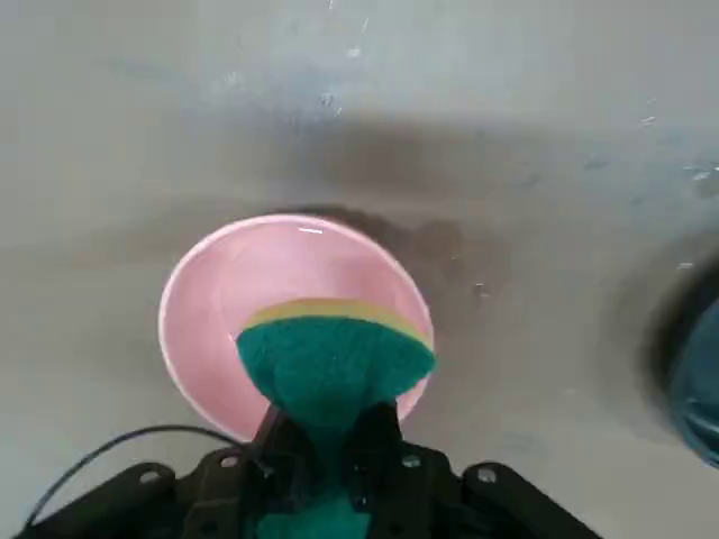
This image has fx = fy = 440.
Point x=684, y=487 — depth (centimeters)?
The camera is 30.6 centimeters from point x=684, y=487.
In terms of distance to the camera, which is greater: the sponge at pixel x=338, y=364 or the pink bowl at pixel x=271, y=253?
The pink bowl is further.
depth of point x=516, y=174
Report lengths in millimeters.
It's about 232 millimeters away.
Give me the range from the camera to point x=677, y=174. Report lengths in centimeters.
22.8 centimeters.
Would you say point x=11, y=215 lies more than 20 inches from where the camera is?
No
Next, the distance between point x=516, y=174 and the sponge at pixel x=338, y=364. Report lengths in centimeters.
The distance is about 16.0 centimeters.
